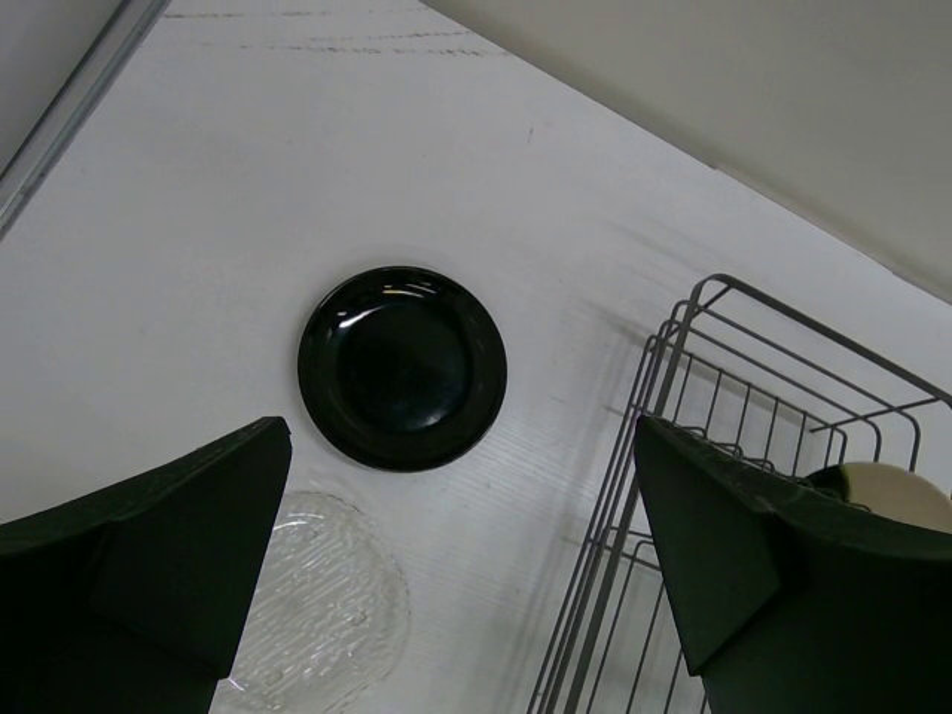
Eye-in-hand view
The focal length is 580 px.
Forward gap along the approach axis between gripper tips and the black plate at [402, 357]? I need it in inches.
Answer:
7.6 inches
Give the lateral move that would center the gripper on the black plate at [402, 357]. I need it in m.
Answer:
Left 0.050 metres
